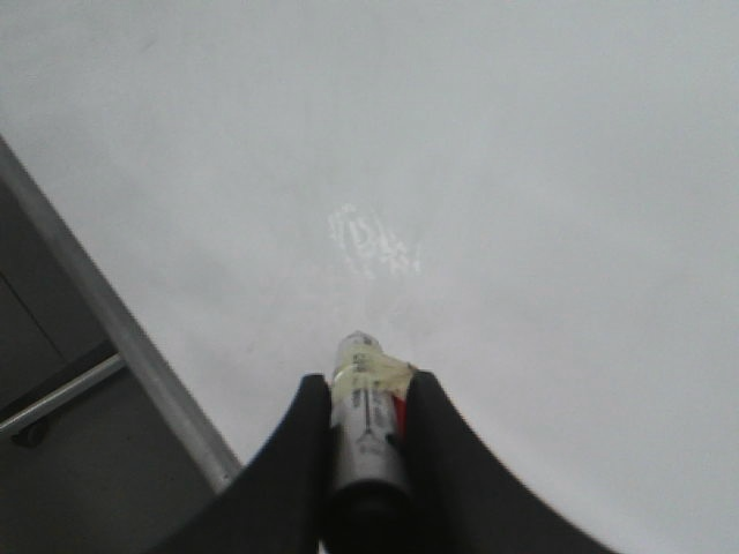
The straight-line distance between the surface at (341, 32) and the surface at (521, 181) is 5 in.
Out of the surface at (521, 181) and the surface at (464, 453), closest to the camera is the surface at (464, 453).
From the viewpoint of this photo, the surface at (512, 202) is 9 in away.
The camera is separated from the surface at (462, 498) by 3 in.
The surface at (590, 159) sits 8 in from the camera.
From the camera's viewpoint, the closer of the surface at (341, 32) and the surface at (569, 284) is the surface at (569, 284).
